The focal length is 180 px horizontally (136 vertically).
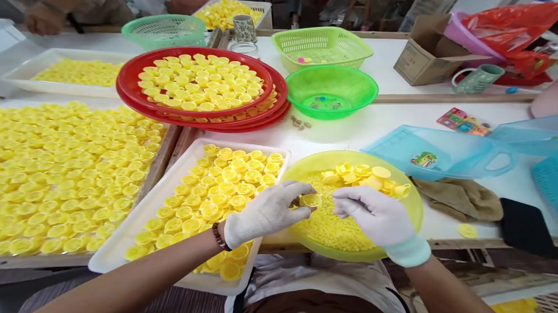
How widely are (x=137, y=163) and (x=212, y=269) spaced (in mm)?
386

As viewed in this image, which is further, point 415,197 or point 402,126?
point 402,126

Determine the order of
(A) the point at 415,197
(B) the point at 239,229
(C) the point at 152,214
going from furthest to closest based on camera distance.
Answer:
(C) the point at 152,214 → (A) the point at 415,197 → (B) the point at 239,229

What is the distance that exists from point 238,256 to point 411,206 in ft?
1.105

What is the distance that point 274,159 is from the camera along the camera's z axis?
45.8 centimetres

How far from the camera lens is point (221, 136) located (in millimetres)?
585

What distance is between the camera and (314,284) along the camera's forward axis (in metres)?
0.310

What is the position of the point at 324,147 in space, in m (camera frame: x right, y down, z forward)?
(0.136, -0.035, 0.544)

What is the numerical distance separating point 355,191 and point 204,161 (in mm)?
391

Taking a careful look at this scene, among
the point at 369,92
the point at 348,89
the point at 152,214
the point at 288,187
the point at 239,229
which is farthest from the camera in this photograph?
the point at 348,89

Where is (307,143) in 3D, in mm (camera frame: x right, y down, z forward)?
(89, -51, 558)

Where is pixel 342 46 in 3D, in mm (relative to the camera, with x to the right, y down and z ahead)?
(280, -641, 830)

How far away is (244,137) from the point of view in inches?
22.69

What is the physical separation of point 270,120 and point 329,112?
6.74 inches

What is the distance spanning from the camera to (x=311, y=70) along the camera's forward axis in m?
0.633

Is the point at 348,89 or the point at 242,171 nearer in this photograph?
the point at 242,171

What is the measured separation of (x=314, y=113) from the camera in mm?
553

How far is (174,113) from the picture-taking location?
466 mm

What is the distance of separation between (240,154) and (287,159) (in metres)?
0.118

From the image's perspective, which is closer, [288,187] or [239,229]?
[239,229]

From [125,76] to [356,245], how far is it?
67.5 cm

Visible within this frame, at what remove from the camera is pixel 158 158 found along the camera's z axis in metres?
0.501

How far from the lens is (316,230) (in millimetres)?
328
